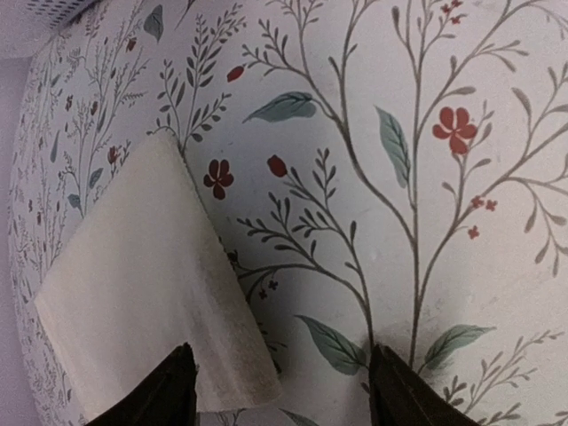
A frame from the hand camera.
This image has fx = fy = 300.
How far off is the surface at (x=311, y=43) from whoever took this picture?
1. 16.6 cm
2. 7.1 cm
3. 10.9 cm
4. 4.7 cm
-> 3
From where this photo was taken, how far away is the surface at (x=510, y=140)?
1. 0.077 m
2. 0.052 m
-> 1
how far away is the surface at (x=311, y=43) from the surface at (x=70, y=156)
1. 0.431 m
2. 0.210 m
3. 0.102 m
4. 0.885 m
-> 2
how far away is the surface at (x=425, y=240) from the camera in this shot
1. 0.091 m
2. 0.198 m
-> 1
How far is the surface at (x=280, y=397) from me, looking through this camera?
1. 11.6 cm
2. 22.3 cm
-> 1
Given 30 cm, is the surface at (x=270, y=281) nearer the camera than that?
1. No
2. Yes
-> 2
